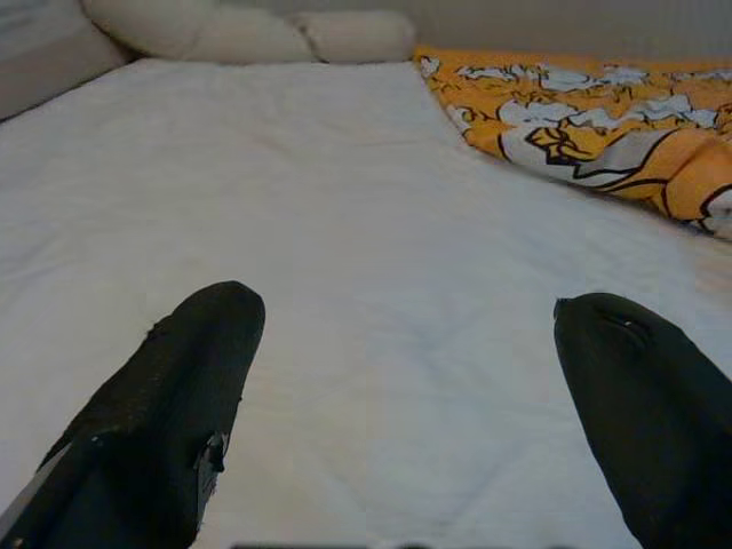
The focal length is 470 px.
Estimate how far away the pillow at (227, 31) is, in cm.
99.9
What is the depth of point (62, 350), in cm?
33.5
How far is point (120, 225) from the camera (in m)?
0.476
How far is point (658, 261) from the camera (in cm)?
44.6
